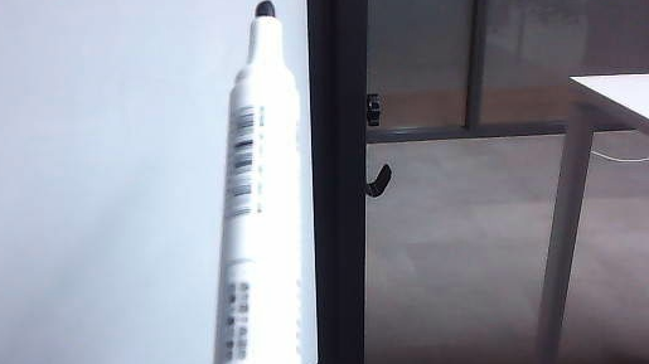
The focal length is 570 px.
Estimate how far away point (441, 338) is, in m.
1.627
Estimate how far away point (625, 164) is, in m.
2.793
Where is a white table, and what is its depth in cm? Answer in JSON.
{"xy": [647, 102], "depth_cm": 92.1}
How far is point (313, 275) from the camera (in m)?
0.451
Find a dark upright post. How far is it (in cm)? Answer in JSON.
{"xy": [338, 163], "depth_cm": 39.8}
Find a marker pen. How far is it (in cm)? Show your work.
Pixel: (250, 290)
Edges: (220, 263), (299, 268)
Size in pixels = √((299 − 220)² + (268 − 263)²) = 79 px
Physical size ≈ 1.4 cm
Distance from the camera = focal length × physical size ÷ size in pixels = 570 × 1.4 ÷ 79 = 10.1 cm
